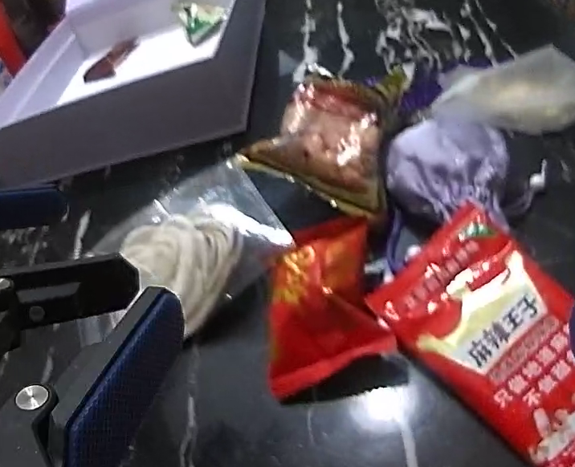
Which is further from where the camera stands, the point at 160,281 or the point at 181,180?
the point at 181,180

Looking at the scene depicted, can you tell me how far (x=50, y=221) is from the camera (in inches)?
8.51

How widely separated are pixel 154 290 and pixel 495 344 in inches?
4.55

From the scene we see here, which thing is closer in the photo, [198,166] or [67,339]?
[67,339]

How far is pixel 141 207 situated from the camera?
11.95 inches

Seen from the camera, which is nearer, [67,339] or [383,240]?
[383,240]

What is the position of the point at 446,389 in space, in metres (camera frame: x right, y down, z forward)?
(0.057, 0.061, 0.175)

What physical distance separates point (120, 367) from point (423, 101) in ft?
0.789

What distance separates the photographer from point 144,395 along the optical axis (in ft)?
0.332

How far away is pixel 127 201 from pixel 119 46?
242mm

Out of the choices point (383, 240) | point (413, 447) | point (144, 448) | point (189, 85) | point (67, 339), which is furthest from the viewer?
point (189, 85)

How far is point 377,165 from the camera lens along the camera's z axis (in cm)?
22.5

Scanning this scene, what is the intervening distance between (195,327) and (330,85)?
0.430 feet

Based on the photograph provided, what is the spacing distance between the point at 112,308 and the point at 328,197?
0.111 metres

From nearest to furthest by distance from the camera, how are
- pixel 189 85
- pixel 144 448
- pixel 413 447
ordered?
pixel 413 447, pixel 144 448, pixel 189 85

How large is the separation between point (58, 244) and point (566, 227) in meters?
0.299

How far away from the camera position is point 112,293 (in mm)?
153

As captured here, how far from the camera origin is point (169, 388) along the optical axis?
213 millimetres

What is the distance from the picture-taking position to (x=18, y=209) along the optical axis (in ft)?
0.666

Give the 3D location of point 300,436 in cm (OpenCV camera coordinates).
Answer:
(0.2, 7.9, 18.2)

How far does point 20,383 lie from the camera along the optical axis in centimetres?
23.9

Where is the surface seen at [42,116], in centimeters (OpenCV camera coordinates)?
(-17.7, -7.4, 31.6)

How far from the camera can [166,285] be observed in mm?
228
